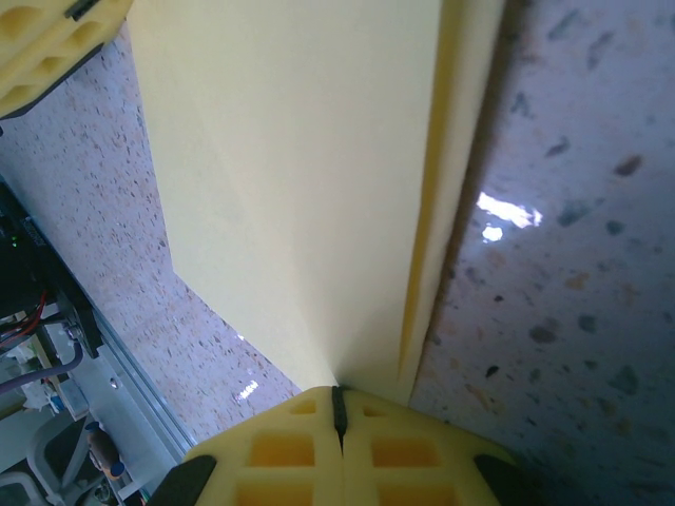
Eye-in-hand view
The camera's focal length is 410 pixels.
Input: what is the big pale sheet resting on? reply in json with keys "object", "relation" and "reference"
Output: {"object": "pale yellow sheet", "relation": "on", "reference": "speckled surface"}
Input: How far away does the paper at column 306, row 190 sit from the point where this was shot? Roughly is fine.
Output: approx. 73 mm
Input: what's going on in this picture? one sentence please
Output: a yellow robot gripper is at the edge of a pale yellow, folded paper-like sheet on a shiny speckled surface, with some wires and equipment off to the left.
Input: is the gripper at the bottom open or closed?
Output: it looks closed, with its two fingers together.
